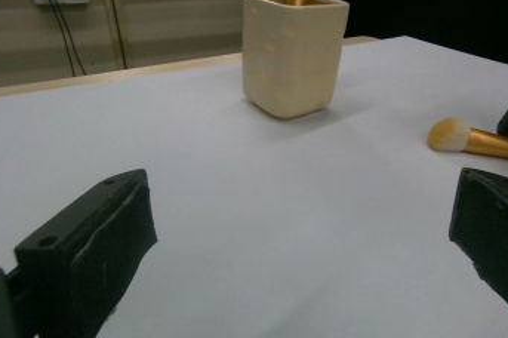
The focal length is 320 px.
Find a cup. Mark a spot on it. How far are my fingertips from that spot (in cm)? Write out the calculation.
Where the fingertips would meet: pixel (297, 178), depth ≈ 11.2 cm
Cup: pixel (292, 34), depth ≈ 27.3 cm
Ahead = object depth - fingertip depth = 27.3 - 11.2 = 16.1 cm
Right of the fingertips ≈ 1.1 cm
Down from the fingertips ≈ -11.3 cm
Straight-line distance = √(ahead² + right² + down²) = √(16.1² + 1.1² + (-11.3)²) = 19.7 cm
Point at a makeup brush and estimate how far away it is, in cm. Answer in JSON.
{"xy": [452, 137], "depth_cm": 28.6}
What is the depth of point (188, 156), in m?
0.266
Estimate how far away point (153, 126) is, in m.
0.303
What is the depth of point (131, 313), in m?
0.154
